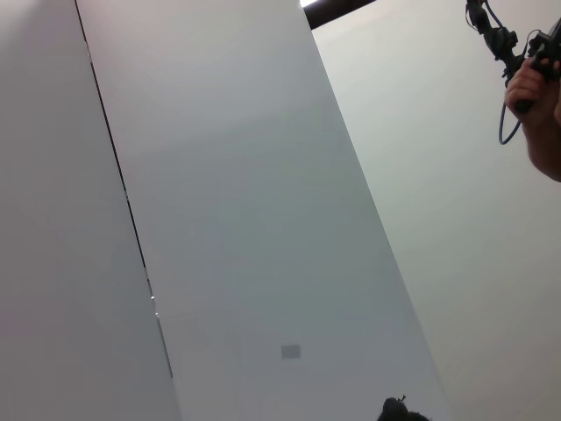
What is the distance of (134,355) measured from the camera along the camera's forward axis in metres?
0.83

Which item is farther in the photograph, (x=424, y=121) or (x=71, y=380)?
(x=424, y=121)

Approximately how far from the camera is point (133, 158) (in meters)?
0.96

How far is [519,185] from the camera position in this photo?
199.7 centimetres

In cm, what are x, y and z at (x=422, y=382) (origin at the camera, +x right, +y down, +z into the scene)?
(21.8, 25.0, 79.2)

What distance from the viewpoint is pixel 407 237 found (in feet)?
6.82

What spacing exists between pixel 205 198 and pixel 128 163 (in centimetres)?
16.2

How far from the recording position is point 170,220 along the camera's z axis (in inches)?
36.57

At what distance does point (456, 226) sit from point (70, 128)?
155.3 cm

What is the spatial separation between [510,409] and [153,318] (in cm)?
150.8

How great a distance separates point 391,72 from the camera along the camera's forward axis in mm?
2209

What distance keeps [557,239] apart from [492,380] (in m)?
0.55

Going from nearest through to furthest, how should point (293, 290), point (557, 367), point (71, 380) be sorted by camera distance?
1. point (71, 380)
2. point (293, 290)
3. point (557, 367)

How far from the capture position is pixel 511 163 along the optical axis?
2.02m

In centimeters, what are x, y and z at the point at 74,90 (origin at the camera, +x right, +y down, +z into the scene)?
(-34.3, -21.0, 92.5)

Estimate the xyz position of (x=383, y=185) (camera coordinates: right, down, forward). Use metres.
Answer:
(0.435, -0.110, 2.136)

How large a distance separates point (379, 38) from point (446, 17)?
0.27 m

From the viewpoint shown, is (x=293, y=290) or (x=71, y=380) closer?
(x=71, y=380)

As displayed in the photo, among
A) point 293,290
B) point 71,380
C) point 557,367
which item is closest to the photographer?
point 71,380

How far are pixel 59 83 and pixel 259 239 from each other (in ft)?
1.38

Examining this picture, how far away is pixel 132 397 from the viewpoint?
0.79m

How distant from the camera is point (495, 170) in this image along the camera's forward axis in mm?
2029
